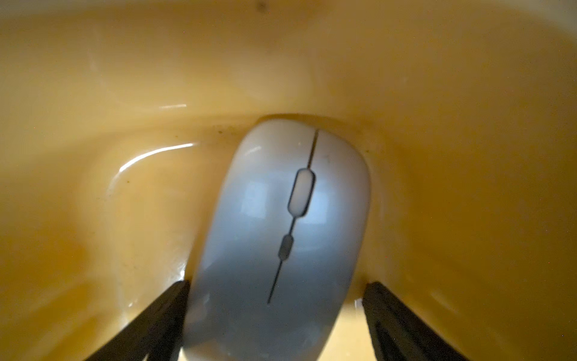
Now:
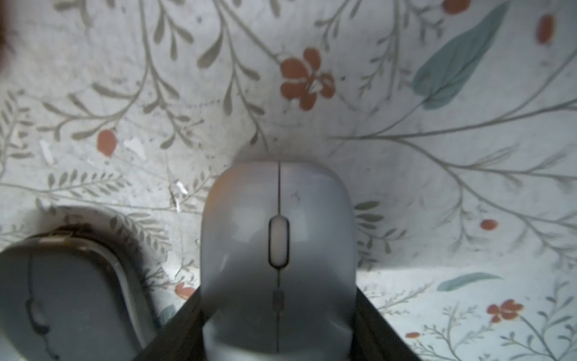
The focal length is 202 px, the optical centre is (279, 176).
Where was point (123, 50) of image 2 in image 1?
out of view
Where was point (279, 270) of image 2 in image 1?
moved
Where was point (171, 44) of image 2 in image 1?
out of view
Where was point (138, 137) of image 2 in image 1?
out of view
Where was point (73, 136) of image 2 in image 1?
out of view
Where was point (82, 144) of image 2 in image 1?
out of view
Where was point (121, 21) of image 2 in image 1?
out of view
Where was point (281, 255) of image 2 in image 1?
moved
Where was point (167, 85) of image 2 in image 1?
out of view
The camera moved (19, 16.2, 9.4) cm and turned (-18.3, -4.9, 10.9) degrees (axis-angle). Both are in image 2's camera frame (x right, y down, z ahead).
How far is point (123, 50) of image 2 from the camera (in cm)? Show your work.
Same point in image 1: out of view, so can't triangulate
Depth by eye ≈ 6.6 cm
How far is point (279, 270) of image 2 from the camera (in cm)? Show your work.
Same point in image 1: it moved, so can't triangulate
Depth by eye ≈ 6.3 cm
